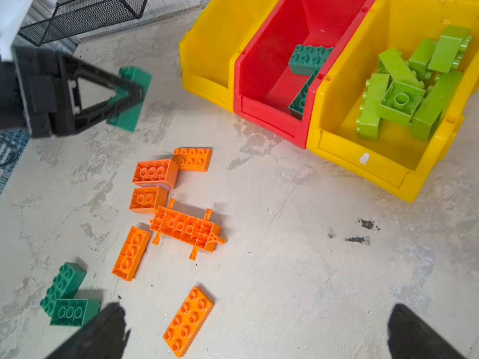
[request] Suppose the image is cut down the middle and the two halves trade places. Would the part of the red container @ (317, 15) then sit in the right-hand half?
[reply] no
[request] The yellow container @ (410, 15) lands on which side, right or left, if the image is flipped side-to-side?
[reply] left
